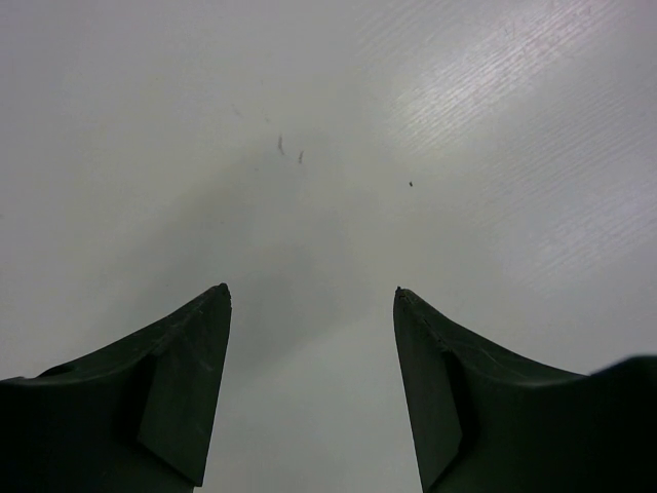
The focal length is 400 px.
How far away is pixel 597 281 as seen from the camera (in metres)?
0.295

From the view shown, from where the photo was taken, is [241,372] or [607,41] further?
[241,372]

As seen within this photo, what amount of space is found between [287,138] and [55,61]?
173 millimetres

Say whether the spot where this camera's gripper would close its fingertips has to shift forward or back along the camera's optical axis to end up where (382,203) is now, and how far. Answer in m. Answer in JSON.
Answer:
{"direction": "forward", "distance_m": 0.143}

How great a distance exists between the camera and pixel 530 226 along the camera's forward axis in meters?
0.289

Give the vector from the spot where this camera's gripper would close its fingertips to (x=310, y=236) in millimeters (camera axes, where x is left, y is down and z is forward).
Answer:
(10, -26, 152)

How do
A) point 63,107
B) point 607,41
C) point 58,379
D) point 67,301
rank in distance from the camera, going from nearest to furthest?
point 58,379 → point 607,41 → point 63,107 → point 67,301

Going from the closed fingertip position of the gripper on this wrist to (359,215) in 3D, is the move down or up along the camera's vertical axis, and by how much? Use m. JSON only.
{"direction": "up", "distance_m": 0.042}

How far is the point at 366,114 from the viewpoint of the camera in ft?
0.911

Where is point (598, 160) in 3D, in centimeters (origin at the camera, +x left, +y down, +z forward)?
(-18.4, -5.9, 27.4)

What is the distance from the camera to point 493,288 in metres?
0.302

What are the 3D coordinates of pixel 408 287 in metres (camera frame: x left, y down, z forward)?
(-0.057, 0.030, 0.306)

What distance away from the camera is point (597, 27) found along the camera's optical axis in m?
0.255

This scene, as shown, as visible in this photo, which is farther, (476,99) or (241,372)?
(241,372)

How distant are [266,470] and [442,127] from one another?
32.3 cm

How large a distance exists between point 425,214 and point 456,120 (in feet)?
0.221

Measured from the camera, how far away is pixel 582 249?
290 millimetres

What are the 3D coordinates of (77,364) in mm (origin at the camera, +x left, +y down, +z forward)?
(51, 23, 79)

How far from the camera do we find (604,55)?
25.8 centimetres

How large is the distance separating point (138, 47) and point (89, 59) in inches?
1.44

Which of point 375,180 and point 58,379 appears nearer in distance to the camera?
point 58,379

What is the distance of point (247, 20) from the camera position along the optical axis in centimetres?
26.7

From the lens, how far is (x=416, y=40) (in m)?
0.264

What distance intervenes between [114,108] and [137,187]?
58 mm

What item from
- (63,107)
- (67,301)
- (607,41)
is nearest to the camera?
(607,41)

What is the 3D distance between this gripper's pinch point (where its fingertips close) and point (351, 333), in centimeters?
17.7

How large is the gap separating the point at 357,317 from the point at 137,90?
232mm
